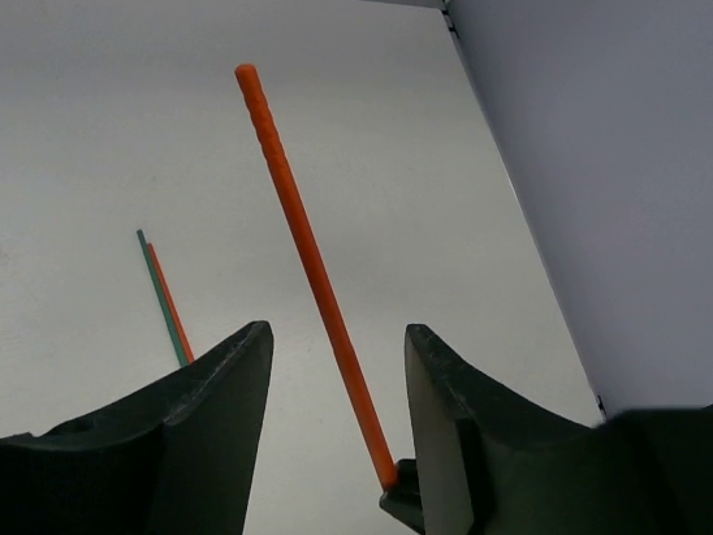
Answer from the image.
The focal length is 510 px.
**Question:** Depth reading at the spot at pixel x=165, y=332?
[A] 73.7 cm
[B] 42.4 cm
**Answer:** B

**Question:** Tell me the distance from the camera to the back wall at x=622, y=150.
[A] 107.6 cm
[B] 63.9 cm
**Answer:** B

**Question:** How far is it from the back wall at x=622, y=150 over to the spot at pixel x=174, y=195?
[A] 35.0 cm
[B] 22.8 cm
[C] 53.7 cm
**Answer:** C

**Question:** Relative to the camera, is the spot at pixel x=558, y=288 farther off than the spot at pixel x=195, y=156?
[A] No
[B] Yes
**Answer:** B

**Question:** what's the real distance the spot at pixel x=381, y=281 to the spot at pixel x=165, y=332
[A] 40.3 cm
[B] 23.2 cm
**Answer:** B

